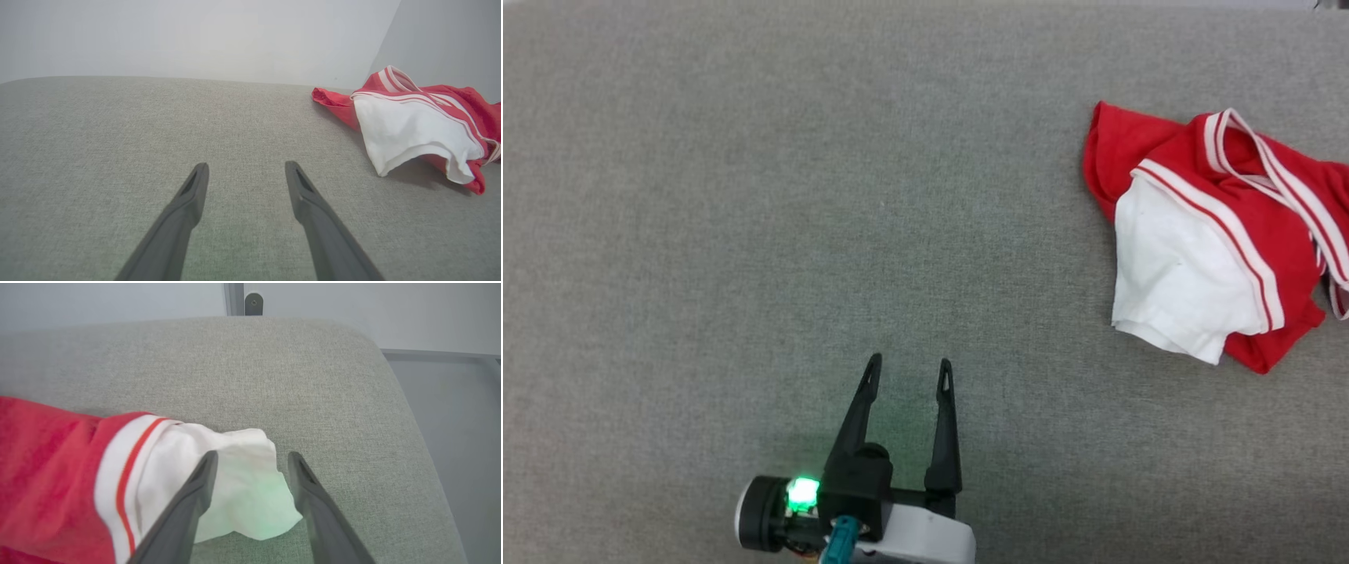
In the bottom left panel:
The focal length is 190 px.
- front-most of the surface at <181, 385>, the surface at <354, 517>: The surface at <354, 517>
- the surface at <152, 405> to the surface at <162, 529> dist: 18.0 centimetres
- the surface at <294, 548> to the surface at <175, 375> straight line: 21.9 centimetres
